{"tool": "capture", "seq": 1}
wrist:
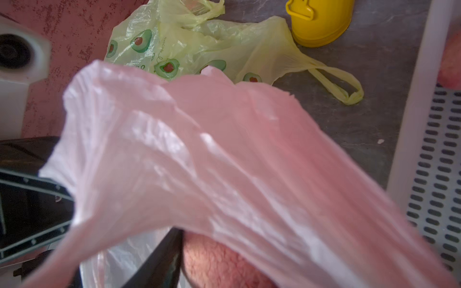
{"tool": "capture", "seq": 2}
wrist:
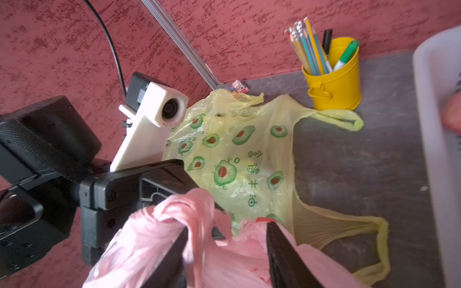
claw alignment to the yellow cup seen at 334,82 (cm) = right 19.4 / up 4.5
